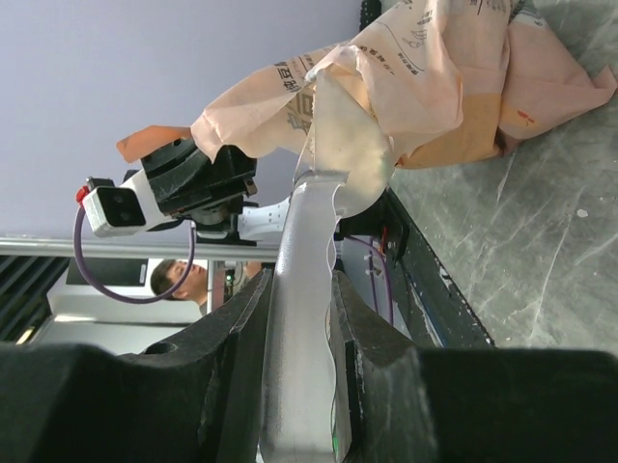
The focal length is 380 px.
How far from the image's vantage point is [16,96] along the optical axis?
0.738 meters

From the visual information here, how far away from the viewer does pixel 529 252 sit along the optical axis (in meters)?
0.281

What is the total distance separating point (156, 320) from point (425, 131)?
3.834 metres

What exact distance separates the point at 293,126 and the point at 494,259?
0.204 meters

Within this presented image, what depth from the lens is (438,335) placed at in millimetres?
413

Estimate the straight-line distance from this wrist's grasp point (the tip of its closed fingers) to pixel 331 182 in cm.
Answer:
4.8

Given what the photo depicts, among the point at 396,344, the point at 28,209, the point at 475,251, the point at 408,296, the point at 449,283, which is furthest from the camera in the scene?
the point at 28,209

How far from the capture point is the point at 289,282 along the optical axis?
0.138 metres

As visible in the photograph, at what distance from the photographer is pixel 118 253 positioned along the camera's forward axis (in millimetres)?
902

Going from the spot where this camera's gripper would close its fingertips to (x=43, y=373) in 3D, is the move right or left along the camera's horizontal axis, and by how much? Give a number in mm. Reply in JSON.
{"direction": "left", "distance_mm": 18}

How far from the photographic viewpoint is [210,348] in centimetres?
7.1

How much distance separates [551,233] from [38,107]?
90.5cm

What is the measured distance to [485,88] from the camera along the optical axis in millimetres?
245

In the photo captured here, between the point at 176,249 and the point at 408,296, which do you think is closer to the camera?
the point at 408,296

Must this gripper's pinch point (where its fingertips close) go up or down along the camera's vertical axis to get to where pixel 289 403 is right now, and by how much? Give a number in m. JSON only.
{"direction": "down", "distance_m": 0.034}

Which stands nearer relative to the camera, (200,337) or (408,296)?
(200,337)

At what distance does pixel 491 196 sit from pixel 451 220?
0.074 m

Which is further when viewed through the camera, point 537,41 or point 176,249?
point 176,249

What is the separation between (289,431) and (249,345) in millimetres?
38

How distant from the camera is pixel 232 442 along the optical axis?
0.076 meters

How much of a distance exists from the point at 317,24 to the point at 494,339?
659mm

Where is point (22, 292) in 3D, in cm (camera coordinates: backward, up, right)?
(-307.5, -51.9, -240.4)

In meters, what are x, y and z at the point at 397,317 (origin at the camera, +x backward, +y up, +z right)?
(-0.539, -0.126, 0.116)

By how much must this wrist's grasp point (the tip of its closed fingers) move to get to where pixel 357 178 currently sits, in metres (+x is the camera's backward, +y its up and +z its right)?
(-0.045, 0.044, 0.027)

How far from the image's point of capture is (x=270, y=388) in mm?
116

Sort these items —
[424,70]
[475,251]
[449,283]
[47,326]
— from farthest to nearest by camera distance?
[47,326] → [449,283] → [475,251] → [424,70]

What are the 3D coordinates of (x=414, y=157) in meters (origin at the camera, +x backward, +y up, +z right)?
(-0.290, 0.055, 0.075)
